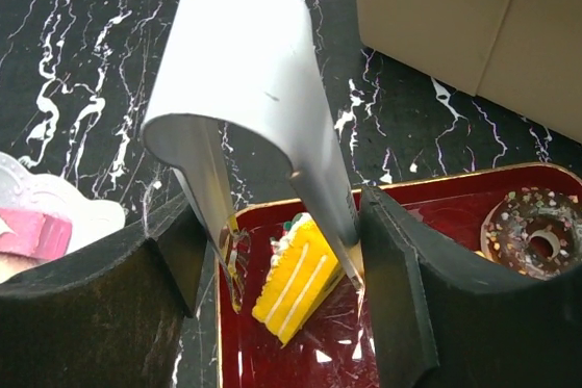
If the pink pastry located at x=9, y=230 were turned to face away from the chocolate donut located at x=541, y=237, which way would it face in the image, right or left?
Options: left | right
left
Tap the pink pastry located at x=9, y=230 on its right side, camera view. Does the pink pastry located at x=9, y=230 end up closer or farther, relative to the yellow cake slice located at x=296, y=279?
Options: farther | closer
farther
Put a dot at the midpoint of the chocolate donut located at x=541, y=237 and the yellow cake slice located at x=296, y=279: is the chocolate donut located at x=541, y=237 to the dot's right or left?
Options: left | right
right
